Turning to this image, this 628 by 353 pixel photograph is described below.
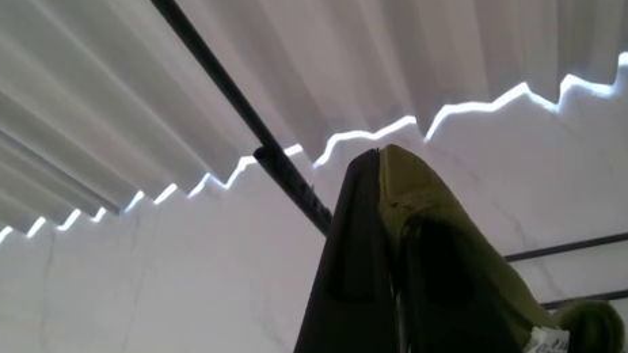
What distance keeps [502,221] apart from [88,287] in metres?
1.516

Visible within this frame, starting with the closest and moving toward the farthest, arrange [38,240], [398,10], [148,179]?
[398,10] < [148,179] < [38,240]

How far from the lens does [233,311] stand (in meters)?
1.427

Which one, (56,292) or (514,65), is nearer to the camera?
(514,65)

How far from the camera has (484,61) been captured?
4.237 feet

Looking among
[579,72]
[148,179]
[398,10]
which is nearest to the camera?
[398,10]

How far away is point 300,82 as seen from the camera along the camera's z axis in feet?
4.629

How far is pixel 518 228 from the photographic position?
118.8 centimetres

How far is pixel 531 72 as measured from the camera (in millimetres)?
1310

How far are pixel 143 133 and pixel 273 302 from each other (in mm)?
729

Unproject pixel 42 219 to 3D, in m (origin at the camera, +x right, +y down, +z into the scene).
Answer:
(-1.185, 0.189, 2.005)

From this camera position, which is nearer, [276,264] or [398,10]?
[398,10]

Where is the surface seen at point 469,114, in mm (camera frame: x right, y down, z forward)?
(534, -209, 1452)

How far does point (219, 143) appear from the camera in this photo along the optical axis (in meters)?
1.648

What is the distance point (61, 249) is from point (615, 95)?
7.030 feet

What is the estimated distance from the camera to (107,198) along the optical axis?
6.012ft

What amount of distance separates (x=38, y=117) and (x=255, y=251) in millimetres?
831

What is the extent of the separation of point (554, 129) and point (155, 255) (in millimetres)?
1453

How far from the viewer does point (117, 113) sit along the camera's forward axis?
1471 mm

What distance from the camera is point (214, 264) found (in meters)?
1.554

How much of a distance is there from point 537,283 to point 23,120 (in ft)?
5.373

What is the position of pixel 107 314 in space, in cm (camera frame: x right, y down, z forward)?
(-73.6, 49.7, 162.6)

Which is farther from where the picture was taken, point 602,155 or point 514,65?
point 514,65
